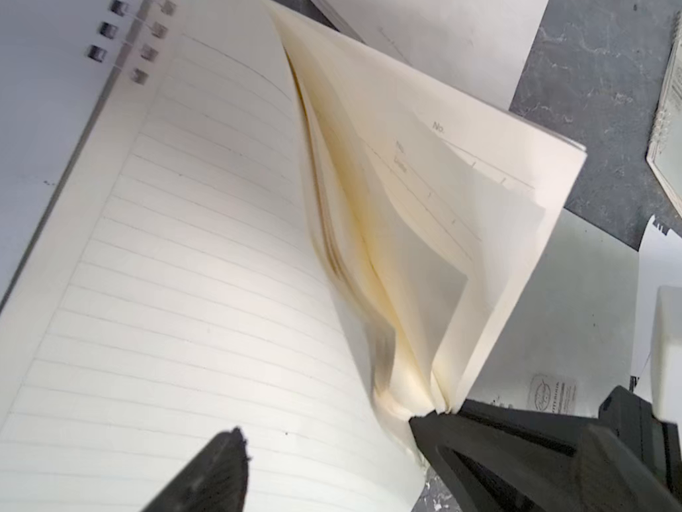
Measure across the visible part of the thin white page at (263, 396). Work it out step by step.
Real span ≈ 21.1 cm
Edges: (19, 278), (421, 472)
Span in the image = √((421 - 19)² + (472 - 278)²) = 446 px
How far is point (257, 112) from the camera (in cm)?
21.1
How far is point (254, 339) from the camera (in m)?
0.203
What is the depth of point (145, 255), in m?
0.178
